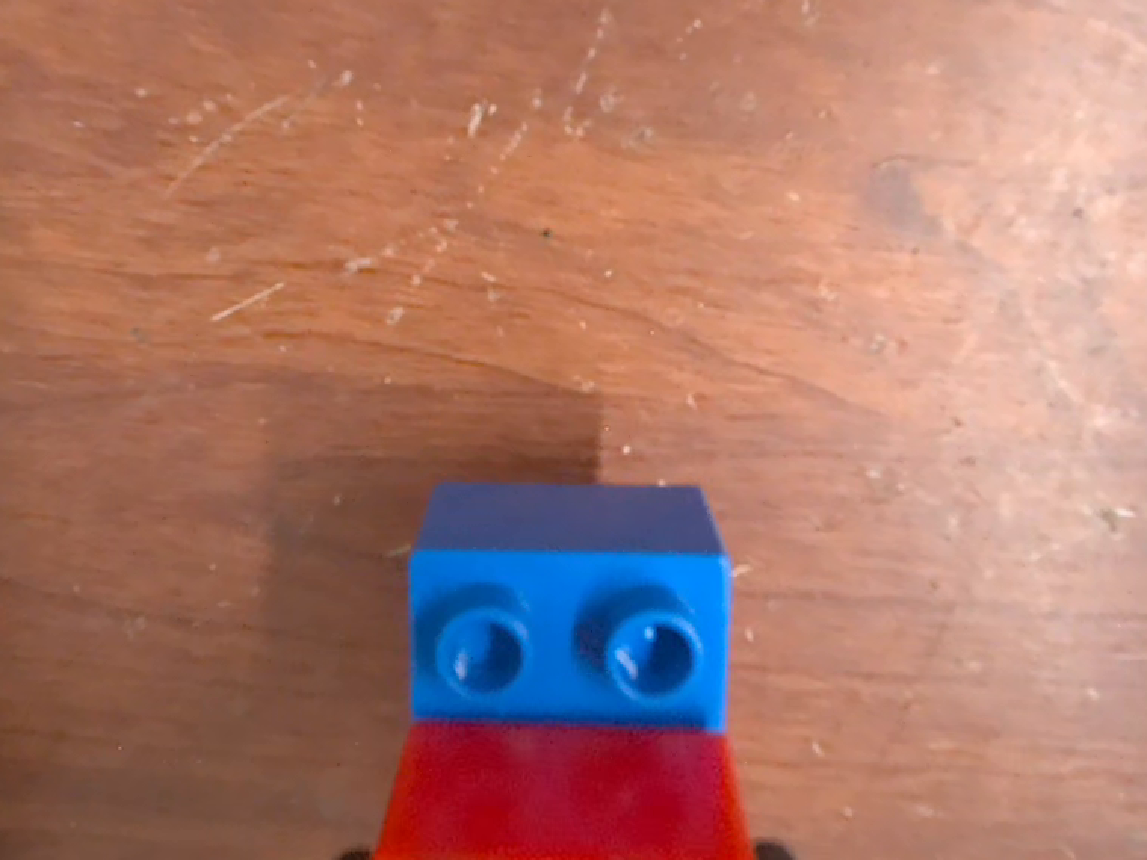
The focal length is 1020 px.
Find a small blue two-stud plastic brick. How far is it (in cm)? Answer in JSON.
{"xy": [567, 585], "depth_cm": 9.5}
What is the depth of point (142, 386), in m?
0.138
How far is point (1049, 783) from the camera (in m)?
0.149
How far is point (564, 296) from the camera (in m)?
0.136
